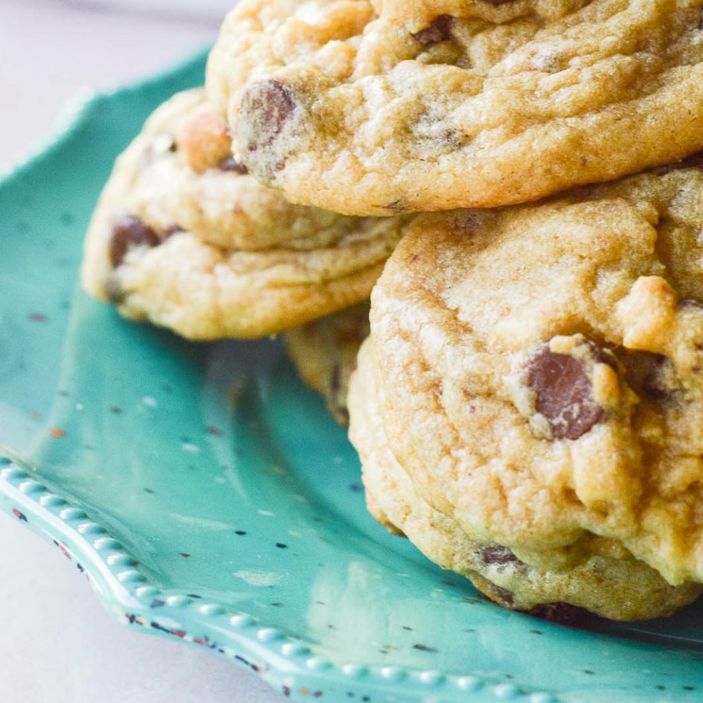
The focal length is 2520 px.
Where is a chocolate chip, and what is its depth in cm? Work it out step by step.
Location: (563, 393)
Endpoints: (540, 348), (584, 432)
Size in pixels = √((584 − 540)² + (432 − 348)²) = 95 px
Real size ≈ 1.0 cm
Distance from the camera = focal length × real size / size in pixels = 2520 × 1.0 / 95 = 26.5 cm
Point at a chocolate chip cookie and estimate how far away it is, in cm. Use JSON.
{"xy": [680, 360], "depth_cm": 26.8}
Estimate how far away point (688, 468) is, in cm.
26.7
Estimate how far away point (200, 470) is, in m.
0.31
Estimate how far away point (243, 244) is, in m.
0.32
